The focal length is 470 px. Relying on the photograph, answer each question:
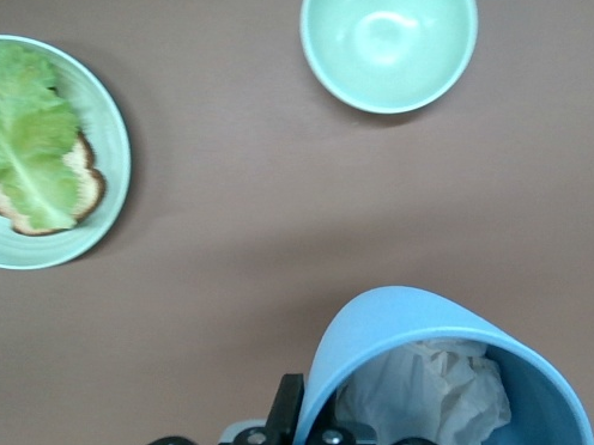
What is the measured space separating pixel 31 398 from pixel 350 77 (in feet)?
1.415

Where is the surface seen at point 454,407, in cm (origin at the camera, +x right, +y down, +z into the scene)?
(5.5, 6.4, 15.6)

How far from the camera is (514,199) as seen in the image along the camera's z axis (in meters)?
0.415

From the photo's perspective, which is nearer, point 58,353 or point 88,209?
point 88,209

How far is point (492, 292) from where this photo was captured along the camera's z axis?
42.7 cm

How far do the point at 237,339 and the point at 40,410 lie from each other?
0.209 metres

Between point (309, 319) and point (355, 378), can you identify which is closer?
point (355, 378)

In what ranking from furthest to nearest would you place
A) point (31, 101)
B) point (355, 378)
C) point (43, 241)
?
point (43, 241)
point (31, 101)
point (355, 378)

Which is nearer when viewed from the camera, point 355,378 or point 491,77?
point 355,378

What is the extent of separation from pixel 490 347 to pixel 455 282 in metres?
0.279

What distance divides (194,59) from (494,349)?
0.359 metres

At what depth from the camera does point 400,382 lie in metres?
0.161

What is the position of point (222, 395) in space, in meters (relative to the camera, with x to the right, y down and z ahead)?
(-0.072, 0.169, 0.458)

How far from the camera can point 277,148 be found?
42.4 centimetres

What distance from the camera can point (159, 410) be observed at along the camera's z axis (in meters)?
0.464

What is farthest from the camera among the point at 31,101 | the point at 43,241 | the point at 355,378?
the point at 43,241

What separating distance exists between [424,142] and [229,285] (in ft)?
0.735

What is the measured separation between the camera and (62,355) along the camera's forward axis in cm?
46.3

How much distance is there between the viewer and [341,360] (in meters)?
0.126

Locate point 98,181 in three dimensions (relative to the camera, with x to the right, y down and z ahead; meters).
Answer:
(-0.174, -0.036, 0.423)

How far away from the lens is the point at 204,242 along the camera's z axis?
1.443 feet

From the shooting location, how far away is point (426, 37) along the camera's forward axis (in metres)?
0.386

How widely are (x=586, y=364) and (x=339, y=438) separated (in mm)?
425
